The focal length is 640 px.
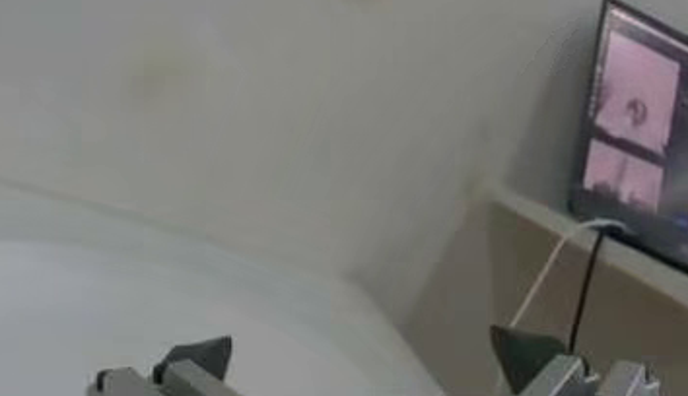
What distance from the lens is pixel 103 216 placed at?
2.063ft

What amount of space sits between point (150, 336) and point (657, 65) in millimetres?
649

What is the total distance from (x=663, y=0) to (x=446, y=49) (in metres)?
0.295

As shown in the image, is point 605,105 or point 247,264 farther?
point 605,105

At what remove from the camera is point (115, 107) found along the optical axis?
63.1 centimetres

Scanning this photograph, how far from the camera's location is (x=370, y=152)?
72.2 cm

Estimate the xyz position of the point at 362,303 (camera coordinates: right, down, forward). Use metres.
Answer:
(0.019, 0.110, 0.670)

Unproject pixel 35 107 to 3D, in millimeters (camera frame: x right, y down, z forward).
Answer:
(-296, -87, 608)

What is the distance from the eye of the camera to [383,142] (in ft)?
2.378

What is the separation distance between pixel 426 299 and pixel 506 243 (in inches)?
4.82

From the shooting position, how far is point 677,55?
2.516ft

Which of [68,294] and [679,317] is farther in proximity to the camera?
[679,317]

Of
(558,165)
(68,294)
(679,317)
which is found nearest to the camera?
(68,294)

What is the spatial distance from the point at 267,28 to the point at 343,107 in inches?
4.62

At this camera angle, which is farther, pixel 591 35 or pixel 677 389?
pixel 677 389

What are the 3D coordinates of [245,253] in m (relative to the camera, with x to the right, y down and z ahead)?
(-0.105, 0.059, 0.684)

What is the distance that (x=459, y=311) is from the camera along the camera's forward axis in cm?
80.5

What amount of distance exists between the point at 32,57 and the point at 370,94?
0.342 metres

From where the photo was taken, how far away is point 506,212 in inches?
31.07

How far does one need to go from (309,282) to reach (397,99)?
22.4 centimetres

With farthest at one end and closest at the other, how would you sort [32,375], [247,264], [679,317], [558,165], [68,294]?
1. [679,317]
2. [558,165]
3. [247,264]
4. [68,294]
5. [32,375]

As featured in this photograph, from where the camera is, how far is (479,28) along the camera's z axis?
0.727 metres

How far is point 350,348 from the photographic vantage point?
536 mm
